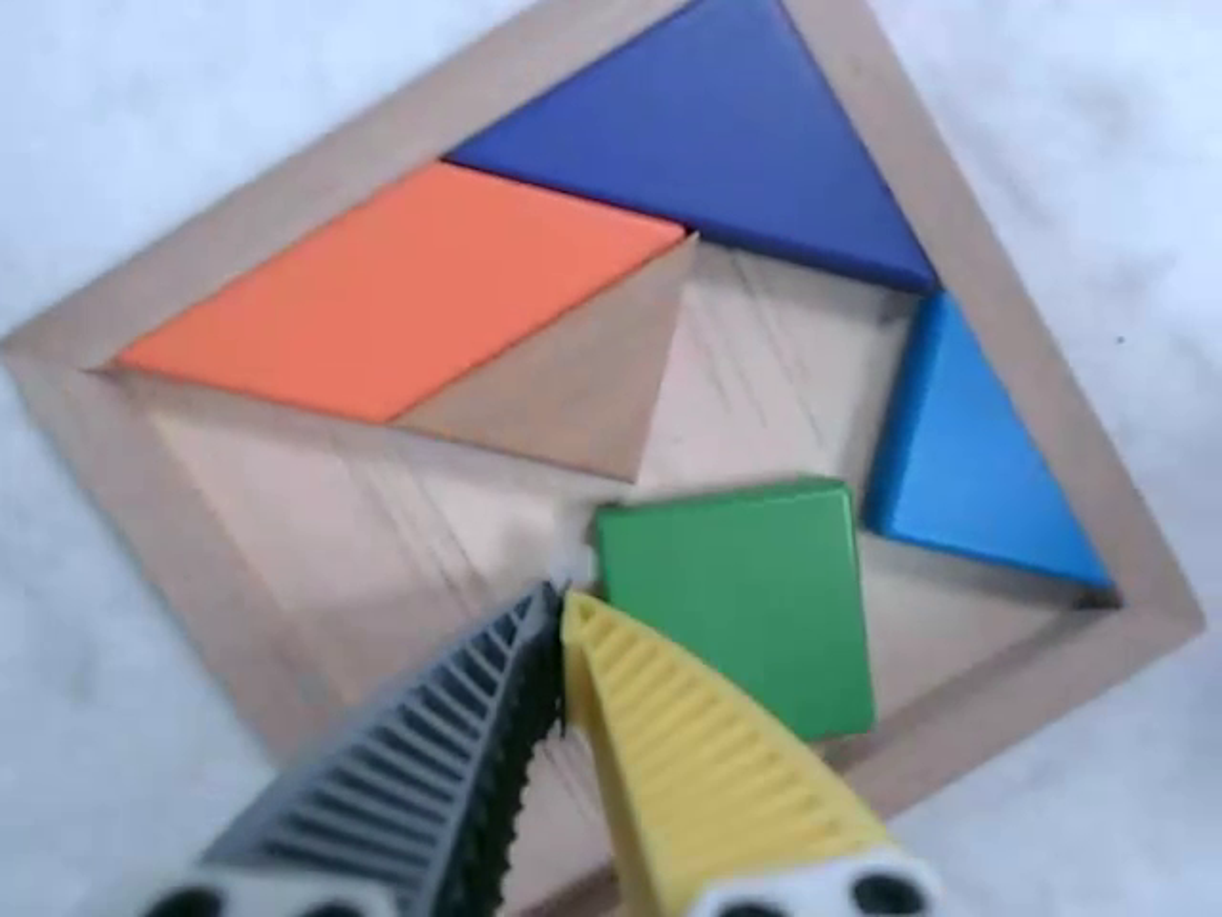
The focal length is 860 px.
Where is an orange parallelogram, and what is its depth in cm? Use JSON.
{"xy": [390, 285], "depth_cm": 11.2}
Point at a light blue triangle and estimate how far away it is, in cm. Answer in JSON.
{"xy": [965, 459], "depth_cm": 11.7}
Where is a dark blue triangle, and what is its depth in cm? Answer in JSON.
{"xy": [716, 144], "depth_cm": 11.2}
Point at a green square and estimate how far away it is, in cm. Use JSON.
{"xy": [736, 593], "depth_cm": 12.0}
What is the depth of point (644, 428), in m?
0.115
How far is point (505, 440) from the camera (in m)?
0.115
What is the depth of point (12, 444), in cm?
12.6
